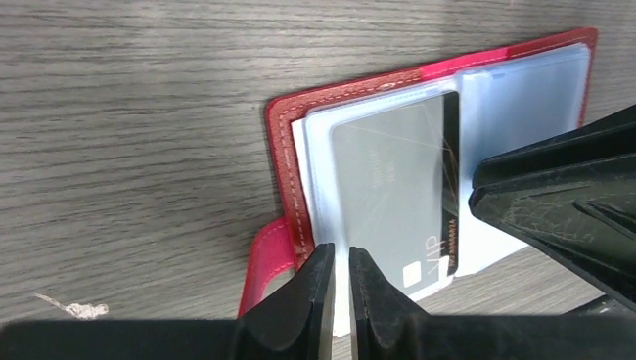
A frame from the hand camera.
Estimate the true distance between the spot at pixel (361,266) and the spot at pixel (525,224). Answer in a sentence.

The Euclidean distance from the spot at pixel (361,266) to the spot at pixel (525,224) measures 7.3 centimetres.

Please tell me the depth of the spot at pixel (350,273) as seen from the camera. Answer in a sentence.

In this image, the depth of the spot at pixel (350,273) is roughly 13.0 centimetres.

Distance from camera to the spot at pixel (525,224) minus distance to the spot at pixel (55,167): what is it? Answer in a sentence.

Measured from the camera, the spot at pixel (525,224) sits behind the spot at pixel (55,167) by 3.6 centimetres.

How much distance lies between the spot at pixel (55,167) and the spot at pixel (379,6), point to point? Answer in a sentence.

A straight line from the spot at pixel (55,167) to the spot at pixel (379,6) would be 10.6 centimetres long.

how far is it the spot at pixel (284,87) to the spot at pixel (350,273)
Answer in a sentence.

The actual distance between the spot at pixel (284,87) and the spot at pixel (350,273) is close to 6.1 centimetres.

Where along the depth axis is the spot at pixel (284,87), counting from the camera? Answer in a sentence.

By my estimate, the spot at pixel (284,87) is 13.4 centimetres from the camera.

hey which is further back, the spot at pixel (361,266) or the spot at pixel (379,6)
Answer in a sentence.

Out of the spot at pixel (361,266) and the spot at pixel (379,6), the one further from the camera is the spot at pixel (379,6).

